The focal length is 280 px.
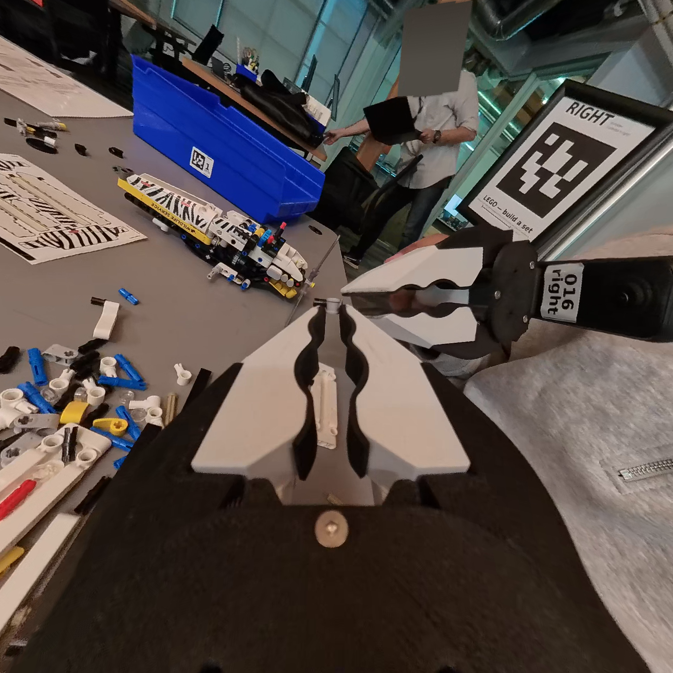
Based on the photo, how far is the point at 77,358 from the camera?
0.17 m

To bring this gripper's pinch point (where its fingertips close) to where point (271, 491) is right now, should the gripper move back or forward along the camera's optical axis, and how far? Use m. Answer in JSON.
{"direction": "back", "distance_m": 0.094}

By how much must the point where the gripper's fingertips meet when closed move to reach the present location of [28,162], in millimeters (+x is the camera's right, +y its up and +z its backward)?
(-308, 160, -130)

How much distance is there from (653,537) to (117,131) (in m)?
0.77

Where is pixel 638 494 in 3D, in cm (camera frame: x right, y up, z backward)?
(21.7, -11.4, -20.3)

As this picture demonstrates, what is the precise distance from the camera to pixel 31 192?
0.834 feet

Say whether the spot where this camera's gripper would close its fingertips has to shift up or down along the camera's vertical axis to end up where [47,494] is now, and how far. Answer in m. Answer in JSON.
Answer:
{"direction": "down", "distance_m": 0.080}

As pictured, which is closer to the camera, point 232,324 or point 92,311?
point 92,311

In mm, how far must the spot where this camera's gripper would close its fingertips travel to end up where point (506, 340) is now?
140

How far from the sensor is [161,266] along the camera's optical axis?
27.6cm

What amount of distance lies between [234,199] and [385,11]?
6.58 meters

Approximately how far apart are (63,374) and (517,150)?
890 mm

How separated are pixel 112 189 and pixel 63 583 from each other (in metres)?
0.38

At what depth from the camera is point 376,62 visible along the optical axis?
498.2 cm

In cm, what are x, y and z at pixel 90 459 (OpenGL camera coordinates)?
(-12.2, -6.1, -14.0)

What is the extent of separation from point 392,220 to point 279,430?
4.68m

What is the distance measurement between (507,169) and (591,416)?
0.68 meters

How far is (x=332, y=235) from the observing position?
68.4 centimetres

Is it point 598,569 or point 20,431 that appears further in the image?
point 598,569

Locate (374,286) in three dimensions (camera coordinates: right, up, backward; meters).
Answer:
(0.021, 0.028, -0.157)

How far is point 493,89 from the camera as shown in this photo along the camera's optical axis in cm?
438.1

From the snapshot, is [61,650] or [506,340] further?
[506,340]

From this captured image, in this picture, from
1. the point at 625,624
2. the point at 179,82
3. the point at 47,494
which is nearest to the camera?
the point at 47,494

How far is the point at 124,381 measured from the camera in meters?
0.17

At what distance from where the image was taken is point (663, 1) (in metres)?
1.75

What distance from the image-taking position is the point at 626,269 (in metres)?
0.16

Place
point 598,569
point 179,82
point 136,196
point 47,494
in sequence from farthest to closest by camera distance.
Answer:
point 179,82 > point 136,196 > point 598,569 > point 47,494
